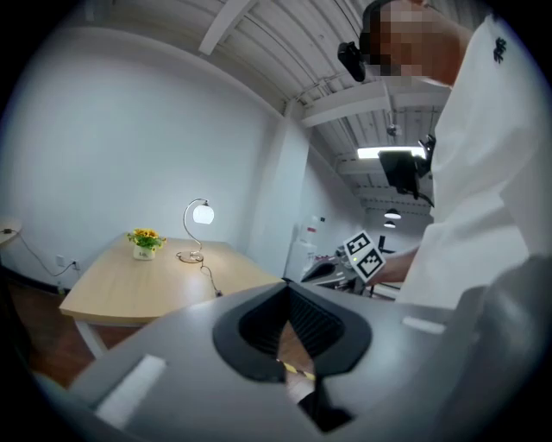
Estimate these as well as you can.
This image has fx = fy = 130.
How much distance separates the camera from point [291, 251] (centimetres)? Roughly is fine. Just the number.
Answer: 204
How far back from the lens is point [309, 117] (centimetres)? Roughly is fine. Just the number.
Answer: 156
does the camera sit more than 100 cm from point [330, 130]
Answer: Yes
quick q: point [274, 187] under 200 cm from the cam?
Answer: Yes
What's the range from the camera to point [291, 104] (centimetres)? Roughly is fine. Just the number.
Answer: 153
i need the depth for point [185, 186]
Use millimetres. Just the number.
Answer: 1037
